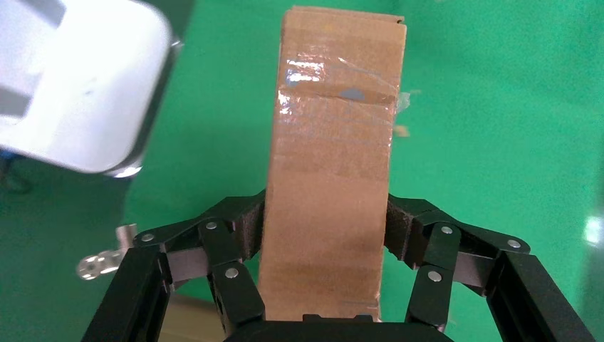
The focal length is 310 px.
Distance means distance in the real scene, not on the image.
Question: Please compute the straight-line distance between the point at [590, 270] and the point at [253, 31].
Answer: approx 515 millimetres

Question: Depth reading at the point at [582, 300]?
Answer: I'd estimate 376 millimetres.

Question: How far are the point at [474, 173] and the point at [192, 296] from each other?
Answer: Looks like 368 millimetres.

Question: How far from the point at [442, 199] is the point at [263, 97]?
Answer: I get 255 millimetres.

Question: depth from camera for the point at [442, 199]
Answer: About 383 millimetres.

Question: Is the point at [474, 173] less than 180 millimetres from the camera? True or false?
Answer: false

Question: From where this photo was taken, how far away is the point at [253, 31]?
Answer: That's 397 millimetres.

